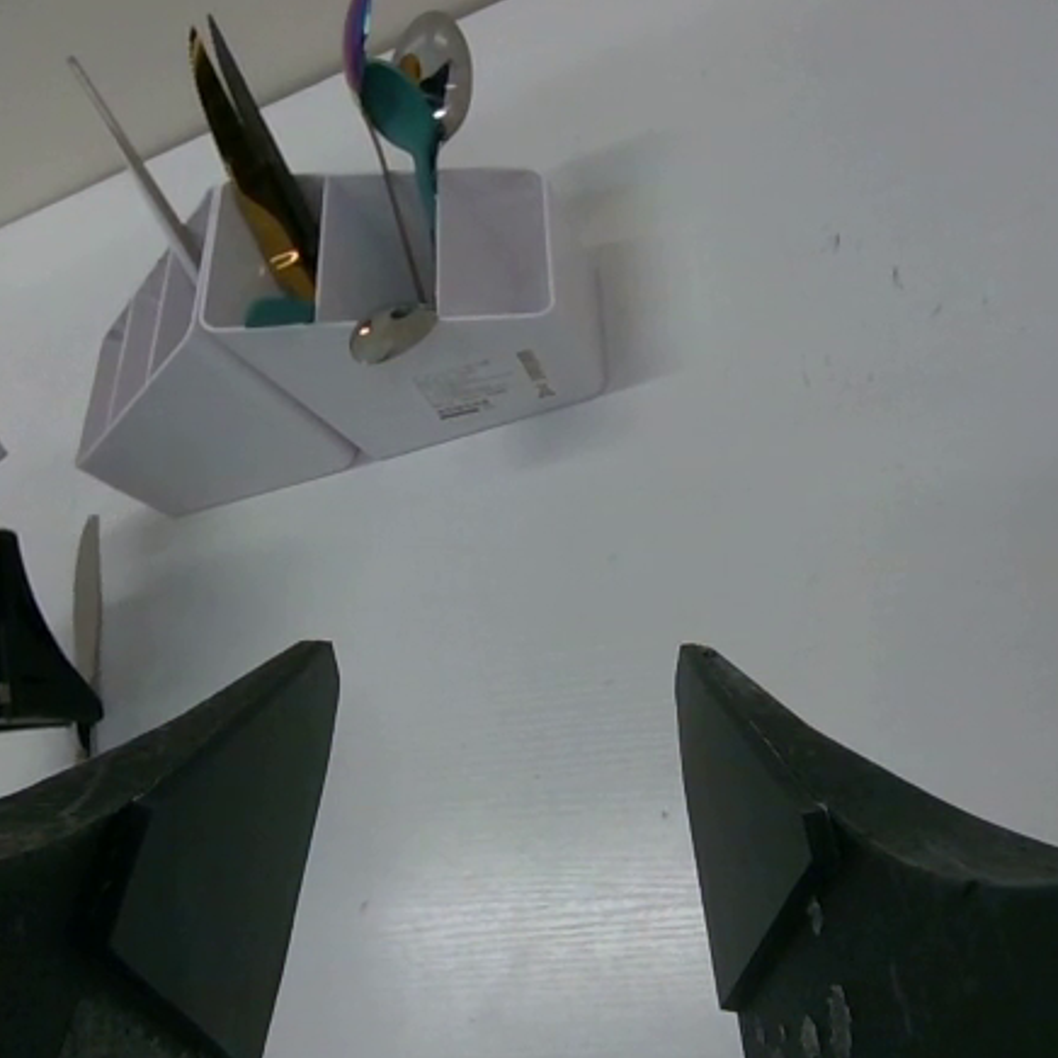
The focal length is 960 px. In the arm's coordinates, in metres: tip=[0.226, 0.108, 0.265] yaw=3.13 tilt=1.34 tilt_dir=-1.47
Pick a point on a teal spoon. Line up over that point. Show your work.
Teal spoon: at (399, 105)
Where the gripper would land: (823, 863)
Gap right in the image ≈ -0.126 m
Gap up in the image ≈ 0.325 m
Image right, in the arm's axes = (cos(yaw), sin(yaw)) = (cos(3.13), sin(3.13)) = (-1.000, 0.012)
Image up, in the arm's axes = (-sin(yaw), cos(yaw)) = (-0.012, -1.000)
Move = gap right × image right + gap up × image up = -0.126 × (-1.000, 0.012) + 0.325 × (-0.012, -1.000) = (0.122, -0.327) m
New position = tip + move = (0.226, 0.108) + (0.122, -0.327) = (0.348, -0.219) m
Length of the move = √(0.122² + (-0.327)²) = 0.349 m
Already lined up (within 0.02 m)? 0.349 ≥ 0.02, so no
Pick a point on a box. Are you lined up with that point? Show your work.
Box: at (447, 372)
Where the gripper would land: (823, 863)
Gap right in the image ≈ -0.137 m
Gap up in the image ≈ 0.224 m
Image right, in the arm's axes = (cos(yaw), sin(yaw)) = (cos(3.13), sin(3.13)) = (-1.000, 0.012)
Image up, in the arm's axes = (-sin(yaw), cos(yaw)) = (-0.012, -1.000)
Move = gap right × image right + gap up × image up = -0.137 × (-1.000, 0.012) + 0.224 × (-0.012, -1.000) = (0.134, -0.226) m
New position = tip + move = (0.226, 0.108) + (0.134, -0.226) = (0.360, -0.118) m
Length of the move = √(0.134² + (-0.226)²) = 0.263 m
Lined up (within 0.02 m)? 0.263 ≥ 0.02, so no
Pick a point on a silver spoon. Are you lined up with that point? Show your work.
Silver spoon: at (384, 336)
Where the gripper would land: (823, 863)
Gap right in the image ≈ -0.136 m
Gap up in the image ≈ 0.209 m
Image right, in the arm's axes = (cos(yaw), sin(yaw)) = (cos(3.13), sin(3.13)) = (-1.000, 0.012)
Image up, in the arm's axes = (-sin(yaw), cos(yaw)) = (-0.012, -1.000)
Move = gap right × image right + gap up × image up = -0.136 × (-1.000, 0.012) + 0.209 × (-0.012, -1.000) = (0.133, -0.211) m
New position = tip + move = (0.226, 0.108) + (0.133, -0.211) = (0.359, -0.103) m
Length of the move = √(0.133² + (-0.211)²) = 0.249 m
Lined up (within 0.02 m)? 0.249 ≥ 0.02, so no
